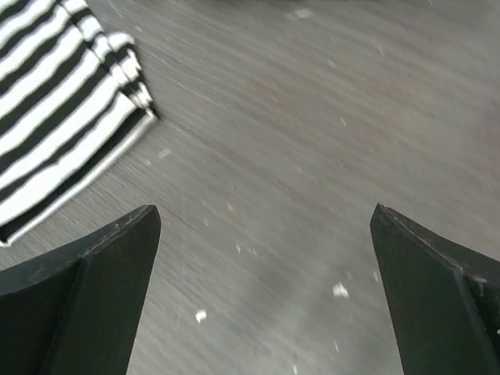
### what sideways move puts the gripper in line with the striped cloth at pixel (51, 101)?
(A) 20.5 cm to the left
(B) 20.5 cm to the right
(A) 20.5 cm to the left

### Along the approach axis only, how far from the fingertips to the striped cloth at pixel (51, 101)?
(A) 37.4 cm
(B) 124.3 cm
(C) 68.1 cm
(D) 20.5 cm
(D) 20.5 cm

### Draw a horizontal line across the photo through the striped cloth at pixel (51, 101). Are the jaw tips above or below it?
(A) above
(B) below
(B) below

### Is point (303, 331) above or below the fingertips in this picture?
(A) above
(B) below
(B) below

